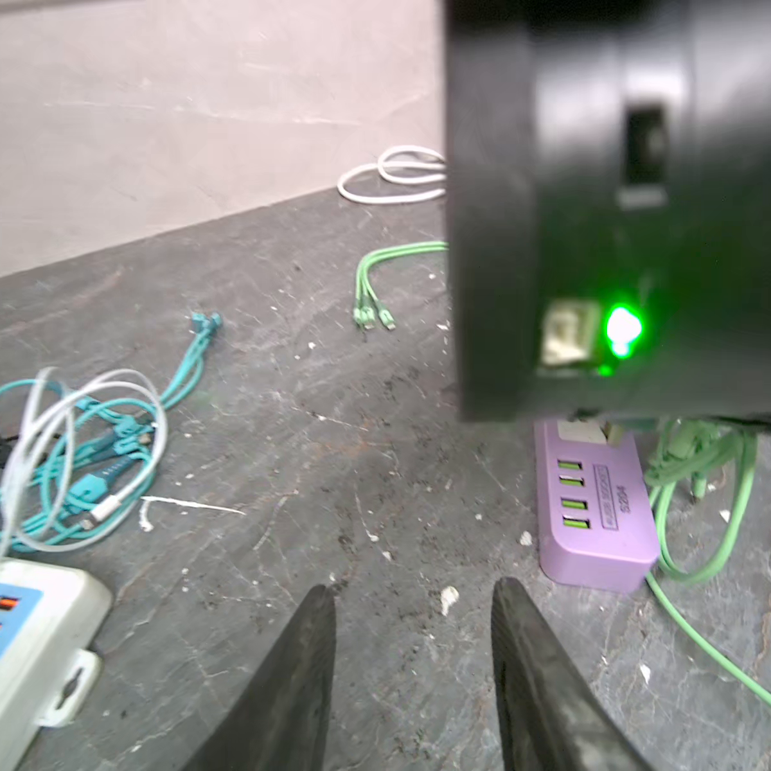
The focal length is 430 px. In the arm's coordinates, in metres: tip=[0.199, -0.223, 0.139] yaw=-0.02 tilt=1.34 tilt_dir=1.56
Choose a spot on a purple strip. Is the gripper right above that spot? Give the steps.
Purple strip: at (593, 527)
Spot straight below the gripper: (423, 754)
Gap right in the picture ≈ 0.085 m
Gap up in the picture ≈ 0.071 m
Picture right, in the arm's axes = (cos(yaw), sin(yaw)) = (cos(-0.02), sin(-0.02)) = (1.000, -0.020)
Picture up, in the arm's axes = (-sin(yaw), cos(yaw)) = (0.020, 1.000)
Move = gap right × picture right + gap up × picture up = 0.085 × (1.000, -0.020) + 0.071 × (0.020, 1.000) = (0.086, 0.069) m
Goal = tip + move = (0.199, -0.223) + (0.086, 0.069) = (0.285, -0.154) m
Length of the move = √(0.086² + 0.069²) = 0.110 m
Lined up (within 0.02 m)? 0.110 ≥ 0.02, so no
